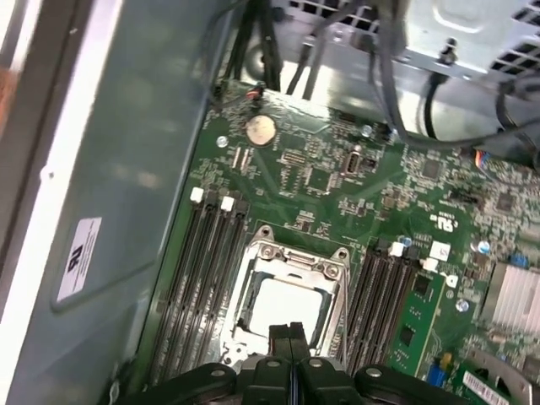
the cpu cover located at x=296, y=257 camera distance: 22.7 centimeters
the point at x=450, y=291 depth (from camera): 23.5 centimeters
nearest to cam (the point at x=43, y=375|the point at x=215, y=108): the point at x=43, y=375
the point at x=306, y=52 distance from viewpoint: 24.8 centimeters
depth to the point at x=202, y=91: 21.9 centimeters
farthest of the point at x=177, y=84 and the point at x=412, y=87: the point at x=412, y=87
